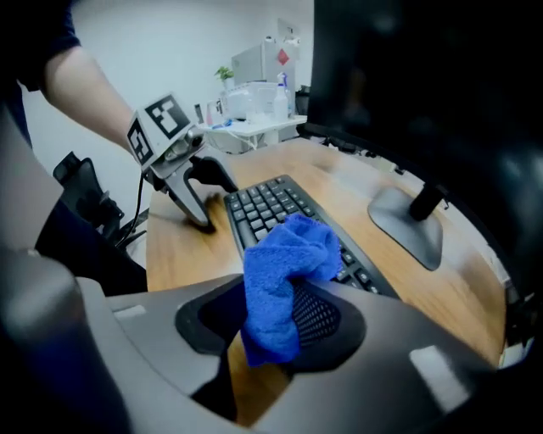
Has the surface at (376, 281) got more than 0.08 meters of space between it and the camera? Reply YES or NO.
YES
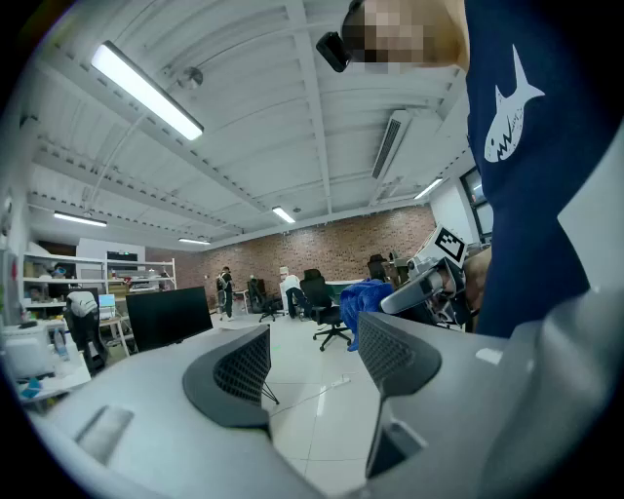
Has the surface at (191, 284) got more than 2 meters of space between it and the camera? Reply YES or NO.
YES
